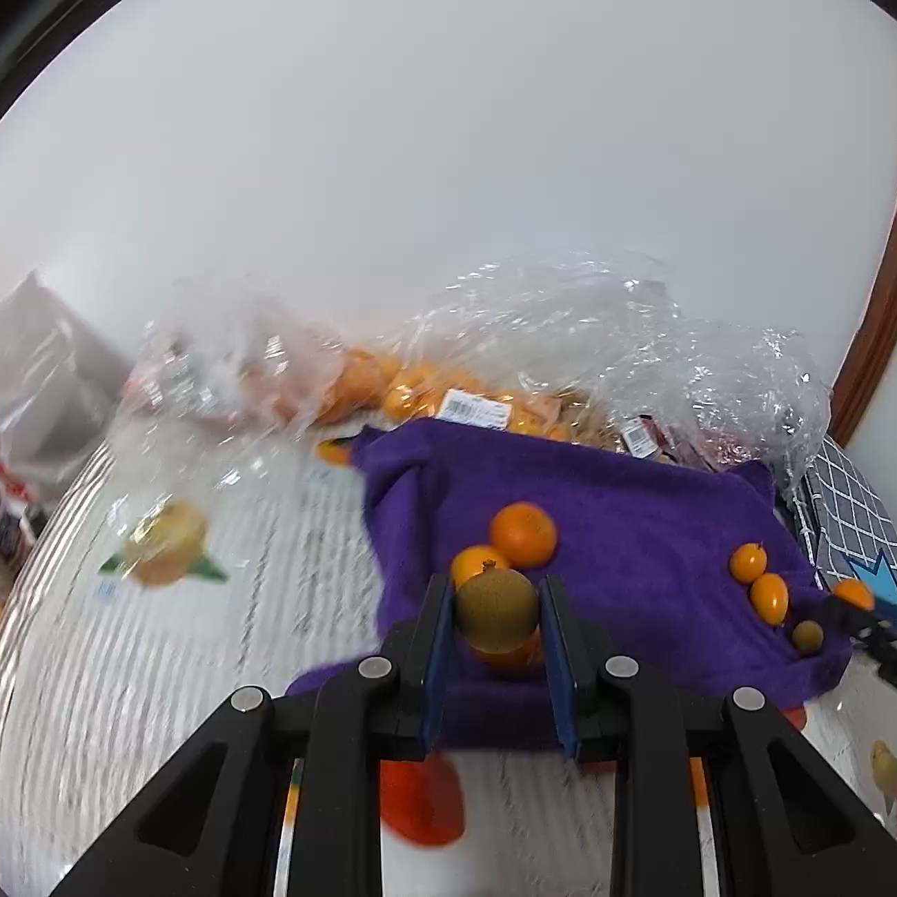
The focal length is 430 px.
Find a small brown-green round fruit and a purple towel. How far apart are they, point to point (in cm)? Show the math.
Small brown-green round fruit: at (496, 602), depth ~ 10.8 cm
Purple towel: at (649, 534), depth ~ 32.3 cm
Offset in the image plane ~ 12.3 cm
Depth offset = 32.3 - 10.8 = 21.5 cm
Straight-line distance = sqrt(offset in the image plane**2 + depth offset**2) = sqrt(12.3**2 + 21.5**2) = 24.8 cm
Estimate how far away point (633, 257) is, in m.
0.406
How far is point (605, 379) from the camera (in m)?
0.404
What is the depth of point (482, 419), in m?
0.355
